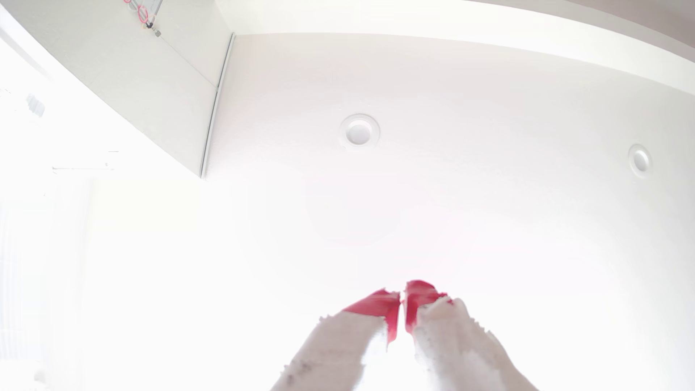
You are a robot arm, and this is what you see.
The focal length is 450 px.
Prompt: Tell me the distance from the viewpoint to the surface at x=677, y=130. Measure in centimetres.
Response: 59.0 cm

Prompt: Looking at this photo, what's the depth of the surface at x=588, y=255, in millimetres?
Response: 560 mm

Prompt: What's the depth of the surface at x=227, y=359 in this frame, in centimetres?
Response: 57.4 cm

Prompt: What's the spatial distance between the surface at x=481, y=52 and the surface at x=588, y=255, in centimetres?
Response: 35.1 cm

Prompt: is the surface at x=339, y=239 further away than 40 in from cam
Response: No

